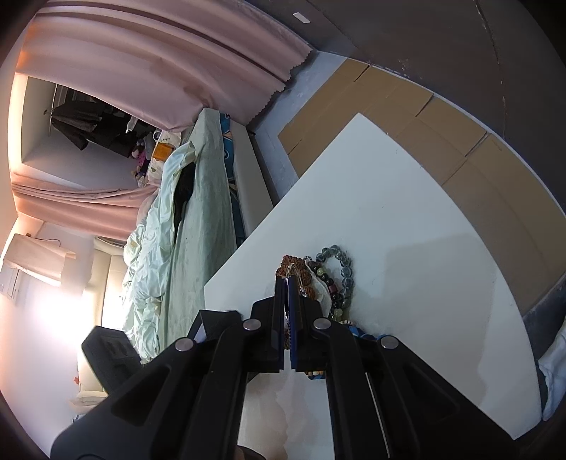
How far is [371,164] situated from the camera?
0.661 ft

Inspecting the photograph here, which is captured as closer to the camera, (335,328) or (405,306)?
(335,328)

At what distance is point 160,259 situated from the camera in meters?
0.785

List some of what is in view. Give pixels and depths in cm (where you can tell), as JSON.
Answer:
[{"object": "brown beads", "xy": [292, 264], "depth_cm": 21.6}, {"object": "dark bead bracelet", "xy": [345, 272]}]

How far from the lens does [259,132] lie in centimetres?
155.3

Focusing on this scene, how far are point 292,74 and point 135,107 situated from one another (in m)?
1.210

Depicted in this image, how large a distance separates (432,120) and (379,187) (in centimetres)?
64.1

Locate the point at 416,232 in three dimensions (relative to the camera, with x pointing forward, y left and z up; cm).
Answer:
(15.2, -10.8, -0.5)

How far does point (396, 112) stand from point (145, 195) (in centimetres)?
205.3

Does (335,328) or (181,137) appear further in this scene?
(181,137)

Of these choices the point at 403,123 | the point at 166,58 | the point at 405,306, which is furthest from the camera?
the point at 166,58

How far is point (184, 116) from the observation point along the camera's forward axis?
1.268m

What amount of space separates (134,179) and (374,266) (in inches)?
102.34

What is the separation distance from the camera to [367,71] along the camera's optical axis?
82.6cm

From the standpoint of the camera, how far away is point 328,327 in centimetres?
7.6

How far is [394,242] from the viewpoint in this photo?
0.549 ft

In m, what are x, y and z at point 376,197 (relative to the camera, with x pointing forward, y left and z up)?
(0.191, -0.087, 0.028)

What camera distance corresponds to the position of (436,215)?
0.140 metres
